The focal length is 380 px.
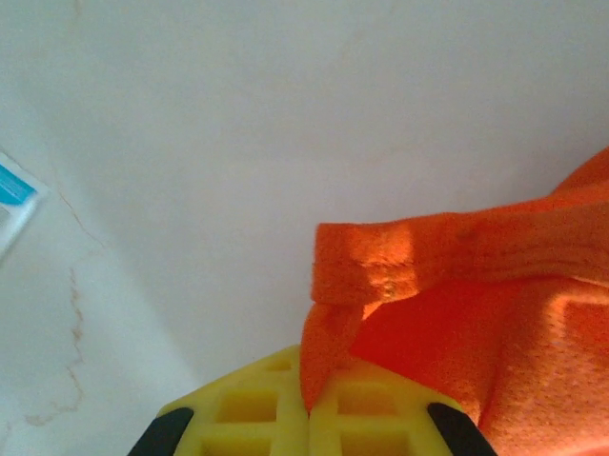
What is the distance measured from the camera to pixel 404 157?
0.682 ft

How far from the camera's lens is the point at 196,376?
21.4cm

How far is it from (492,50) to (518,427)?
0.188m

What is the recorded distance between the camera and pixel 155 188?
0.228 m

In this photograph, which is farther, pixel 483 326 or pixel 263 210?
pixel 263 210

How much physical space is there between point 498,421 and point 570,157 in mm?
140

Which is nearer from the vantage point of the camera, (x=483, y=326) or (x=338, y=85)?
(x=483, y=326)

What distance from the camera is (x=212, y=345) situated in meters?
0.215

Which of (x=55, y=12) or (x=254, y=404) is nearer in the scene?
(x=254, y=404)

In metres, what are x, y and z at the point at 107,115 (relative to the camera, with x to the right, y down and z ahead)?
(-0.126, -0.072, 0.237)

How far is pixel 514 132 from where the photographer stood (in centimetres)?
20.1

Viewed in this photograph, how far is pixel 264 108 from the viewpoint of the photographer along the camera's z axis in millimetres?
222

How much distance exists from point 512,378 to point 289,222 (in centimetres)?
12.9

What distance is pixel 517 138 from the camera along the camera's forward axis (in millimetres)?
200

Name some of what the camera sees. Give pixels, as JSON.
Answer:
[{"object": "orange t-shirt", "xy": [446, 257]}]

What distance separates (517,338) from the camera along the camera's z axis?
139mm

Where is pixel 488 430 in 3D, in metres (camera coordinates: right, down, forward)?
(0.071, 0.078, 0.143)

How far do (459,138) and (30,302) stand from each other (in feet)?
0.907
